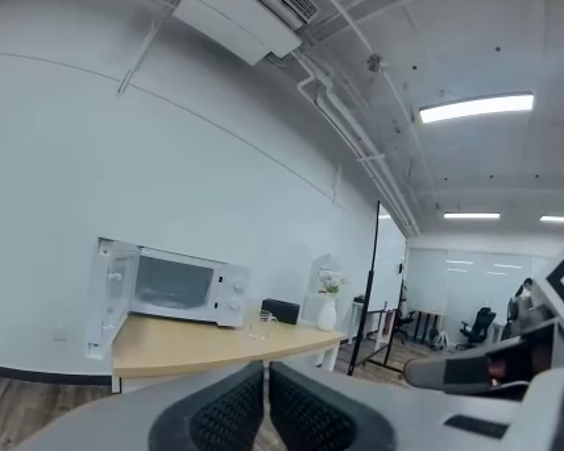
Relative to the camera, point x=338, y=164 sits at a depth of 310 cm.
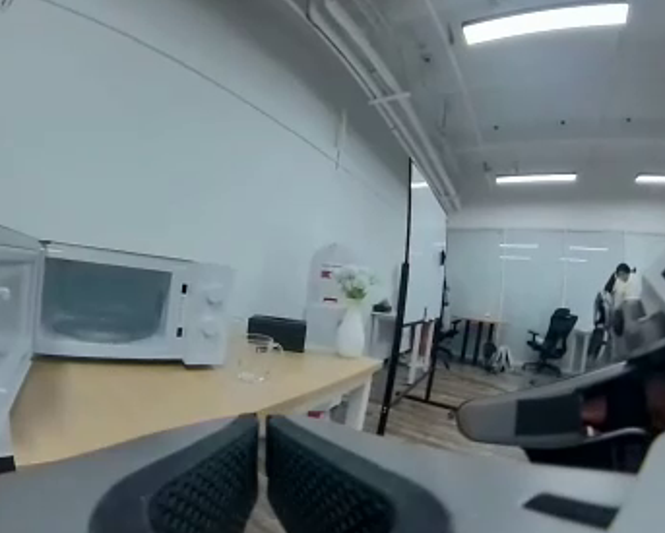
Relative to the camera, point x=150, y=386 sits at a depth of 46 cm.
